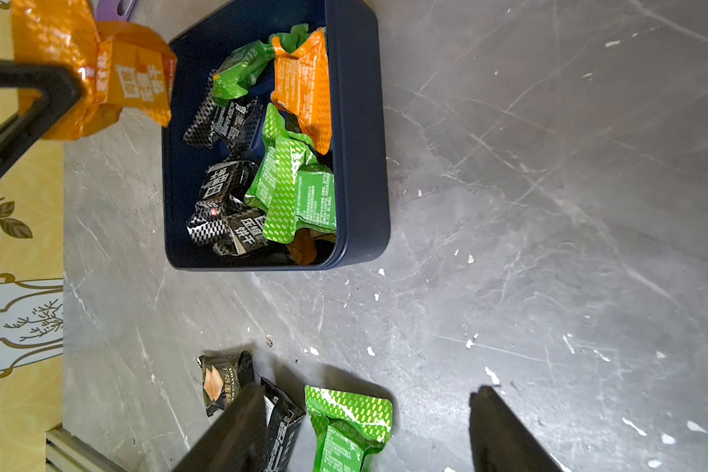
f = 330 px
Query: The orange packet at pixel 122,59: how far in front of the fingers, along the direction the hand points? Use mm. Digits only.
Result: 129
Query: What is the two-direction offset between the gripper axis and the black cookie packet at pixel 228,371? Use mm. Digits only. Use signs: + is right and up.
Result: [-121, -166]
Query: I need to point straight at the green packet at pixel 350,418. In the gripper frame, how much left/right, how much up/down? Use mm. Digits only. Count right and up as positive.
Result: [-8, -142]
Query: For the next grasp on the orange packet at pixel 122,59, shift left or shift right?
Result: left
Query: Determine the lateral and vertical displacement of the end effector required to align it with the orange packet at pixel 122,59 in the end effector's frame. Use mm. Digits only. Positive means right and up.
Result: [-128, 77]
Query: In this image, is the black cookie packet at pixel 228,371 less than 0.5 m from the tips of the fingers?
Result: yes
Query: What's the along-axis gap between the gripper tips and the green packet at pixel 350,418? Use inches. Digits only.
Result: 3.6
